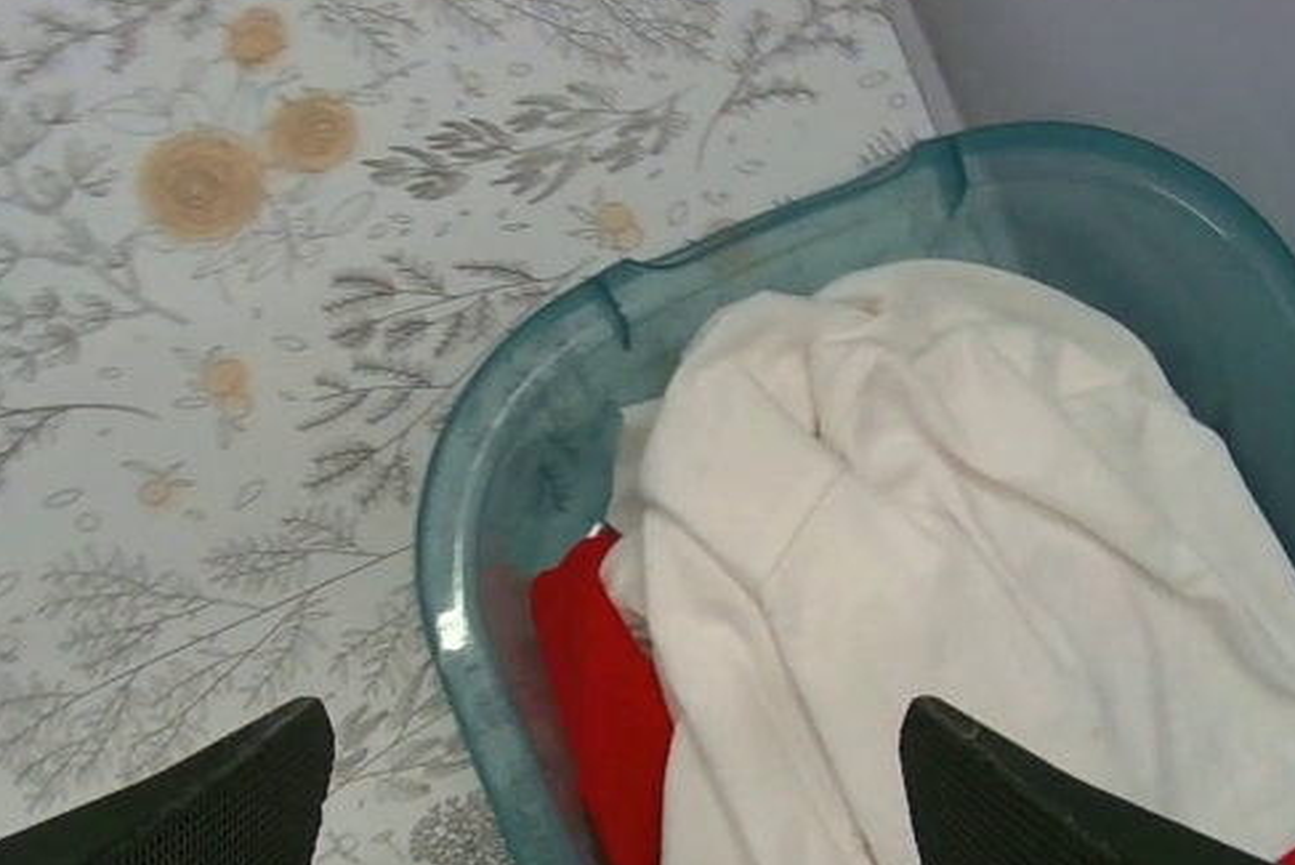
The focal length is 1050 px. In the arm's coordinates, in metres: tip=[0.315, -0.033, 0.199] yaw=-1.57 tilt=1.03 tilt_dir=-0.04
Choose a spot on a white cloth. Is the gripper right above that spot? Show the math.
White cloth: pixel (921, 477)
Where the gripper would land: (589, 736)
Error right in the picture ≈ 0.086 m
Error up in the picture ≈ 0.067 m
Picture right, in the arm's axes = (cos(yaw), sin(yaw)) = (cos(-1.57), sin(-1.57)) = (0.001, -1.000)
Picture up, in the arm's axes = (-sin(yaw), cos(yaw)) = (1.000, 0.001)
Move = error right * picture right + error up * picture up = 0.086 * (0.001, -1.000) + 0.067 * (1.000, 0.001) = (0.067, -0.086) m
Goal = tip + move = (0.315, -0.033) + (0.067, -0.086) = (0.382, -0.119) m
Distance to move = sqrt(0.067^2 + (-0.086)^2) = 0.109 m
Lined up (within 0.02 m)? 0.109 >= 0.02, so no
